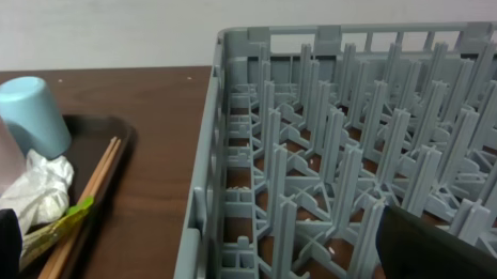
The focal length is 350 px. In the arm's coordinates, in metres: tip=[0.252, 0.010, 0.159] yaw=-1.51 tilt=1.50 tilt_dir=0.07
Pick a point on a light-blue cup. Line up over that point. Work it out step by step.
Light-blue cup: at (25, 102)
Spot straight below the gripper: below the image
Gap right in the image ≈ -0.196 m
Gap up in the image ≈ 0.258 m
Image right, in the arm's axes = (cos(yaw), sin(yaw)) = (cos(-1.51), sin(-1.51)) = (0.061, -0.998)
Image up, in the arm's axes = (-sin(yaw), cos(yaw)) = (0.998, 0.061)
Move = gap right × image right + gap up × image up = -0.196 × (0.061, -0.998) + 0.258 × (0.998, 0.061) = (0.246, 0.211) m
New position = tip + move = (0.252, 0.010) + (0.246, 0.211) = (0.498, 0.221) m
Distance to move = √(0.246² + 0.211²) = 0.324 m
Lined up before the move (within 0.02 m)? 0.324 ≥ 0.02, so no
